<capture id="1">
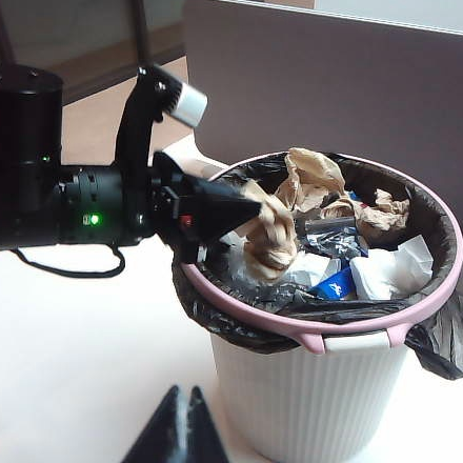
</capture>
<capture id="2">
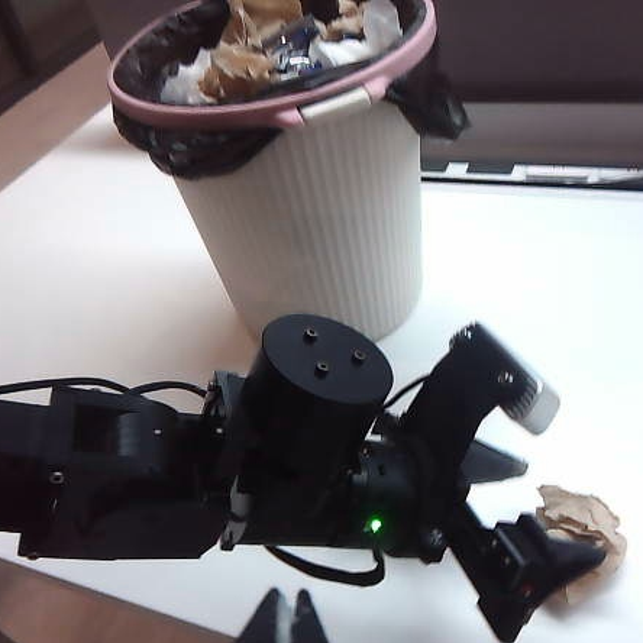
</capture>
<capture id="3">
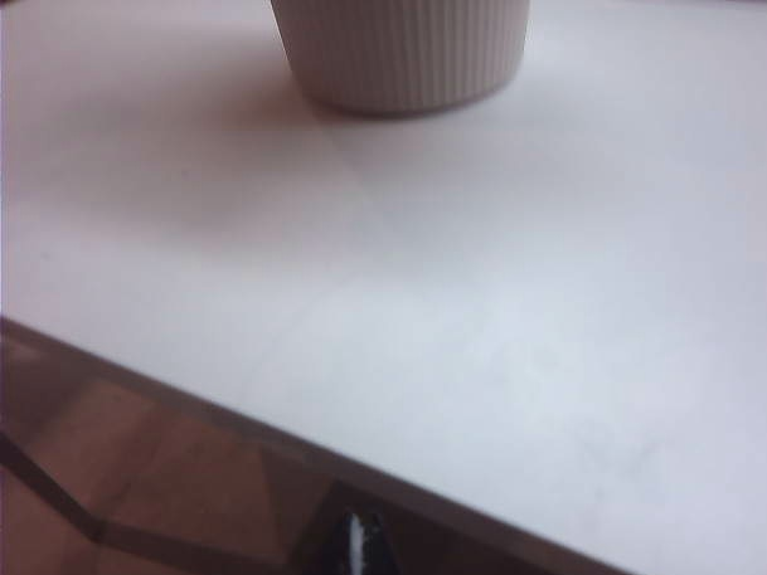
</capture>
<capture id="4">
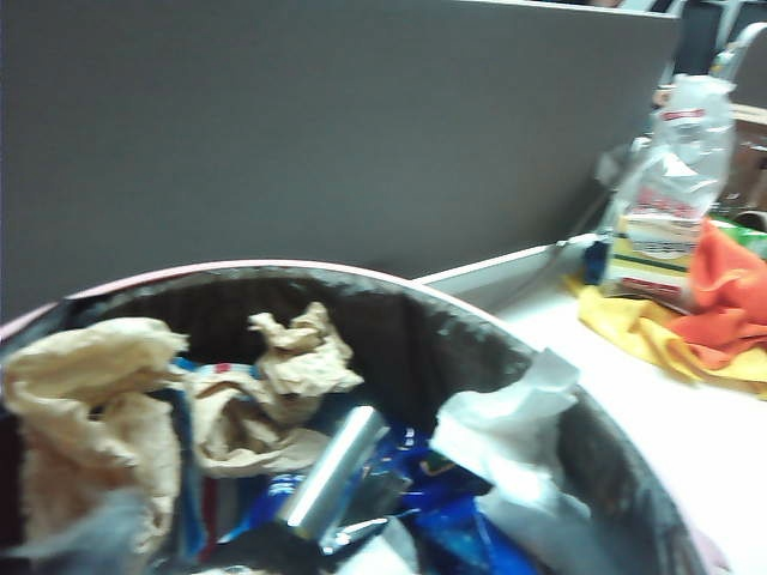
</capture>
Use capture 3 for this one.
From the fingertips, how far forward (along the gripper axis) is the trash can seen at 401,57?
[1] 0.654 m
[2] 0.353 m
2
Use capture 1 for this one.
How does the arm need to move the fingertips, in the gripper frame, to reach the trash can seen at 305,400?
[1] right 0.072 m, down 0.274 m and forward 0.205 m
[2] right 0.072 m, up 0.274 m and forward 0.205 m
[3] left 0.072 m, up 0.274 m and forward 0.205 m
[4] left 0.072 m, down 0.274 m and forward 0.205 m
1
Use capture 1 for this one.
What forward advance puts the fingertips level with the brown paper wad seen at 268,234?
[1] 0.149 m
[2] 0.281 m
2
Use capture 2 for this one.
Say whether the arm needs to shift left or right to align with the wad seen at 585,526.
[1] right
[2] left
1
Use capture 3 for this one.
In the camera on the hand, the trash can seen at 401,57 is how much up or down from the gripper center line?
up 0.019 m
